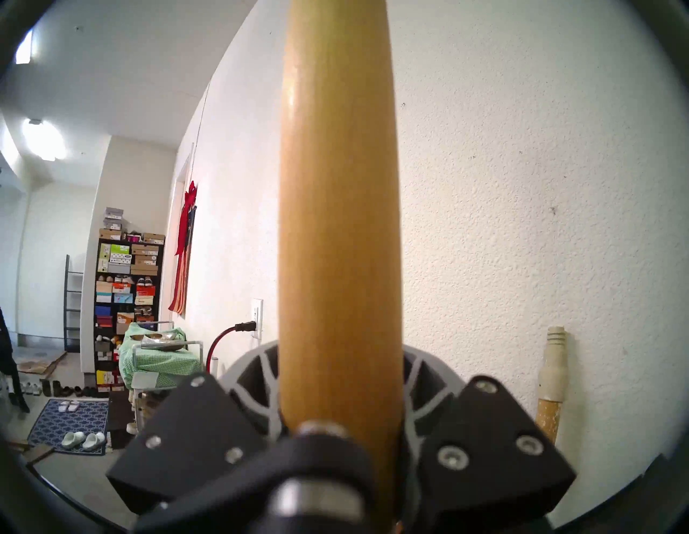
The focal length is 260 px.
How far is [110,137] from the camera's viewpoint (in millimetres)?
2927

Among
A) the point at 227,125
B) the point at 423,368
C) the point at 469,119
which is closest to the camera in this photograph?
the point at 423,368

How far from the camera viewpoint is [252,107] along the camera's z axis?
42.79 inches

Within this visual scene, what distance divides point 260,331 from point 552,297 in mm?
721

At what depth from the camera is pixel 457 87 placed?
36.5cm

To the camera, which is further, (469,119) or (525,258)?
(469,119)

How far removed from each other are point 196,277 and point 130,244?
2.243m

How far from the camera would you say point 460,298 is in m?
0.344

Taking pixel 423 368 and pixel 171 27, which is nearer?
pixel 423 368

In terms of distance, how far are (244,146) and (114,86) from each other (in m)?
2.399

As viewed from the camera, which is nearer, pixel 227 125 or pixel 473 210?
pixel 473 210

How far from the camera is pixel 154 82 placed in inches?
81.46

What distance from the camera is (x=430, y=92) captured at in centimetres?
40.2

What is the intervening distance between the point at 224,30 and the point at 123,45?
897mm

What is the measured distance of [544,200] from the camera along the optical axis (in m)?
0.275

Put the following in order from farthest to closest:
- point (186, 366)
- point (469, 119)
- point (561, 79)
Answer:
1. point (186, 366)
2. point (469, 119)
3. point (561, 79)

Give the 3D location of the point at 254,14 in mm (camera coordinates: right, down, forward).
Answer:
(-565, -1638, 1410)

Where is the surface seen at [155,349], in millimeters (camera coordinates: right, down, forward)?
(-862, 395, 1107)

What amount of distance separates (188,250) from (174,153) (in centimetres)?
251.3

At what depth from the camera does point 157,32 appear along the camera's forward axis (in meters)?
1.486

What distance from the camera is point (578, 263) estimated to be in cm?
24.4

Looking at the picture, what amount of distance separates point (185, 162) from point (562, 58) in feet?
10.093

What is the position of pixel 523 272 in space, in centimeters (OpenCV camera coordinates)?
(21.6, 1.0, 28.8)
